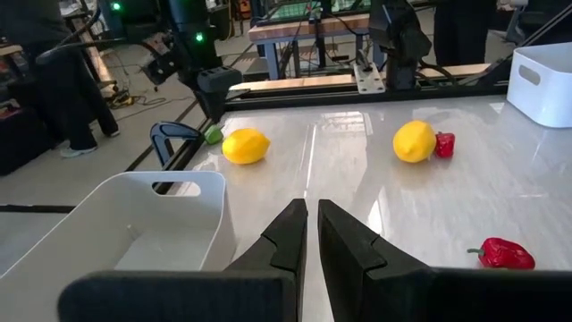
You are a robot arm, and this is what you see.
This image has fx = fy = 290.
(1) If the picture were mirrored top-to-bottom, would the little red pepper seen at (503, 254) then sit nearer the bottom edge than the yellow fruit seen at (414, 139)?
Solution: no
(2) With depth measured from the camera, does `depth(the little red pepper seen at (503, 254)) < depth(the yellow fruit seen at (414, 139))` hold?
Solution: yes
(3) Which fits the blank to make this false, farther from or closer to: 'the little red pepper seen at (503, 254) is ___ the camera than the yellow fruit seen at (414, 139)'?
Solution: farther from
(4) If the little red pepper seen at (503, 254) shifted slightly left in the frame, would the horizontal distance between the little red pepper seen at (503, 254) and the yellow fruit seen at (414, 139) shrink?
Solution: yes
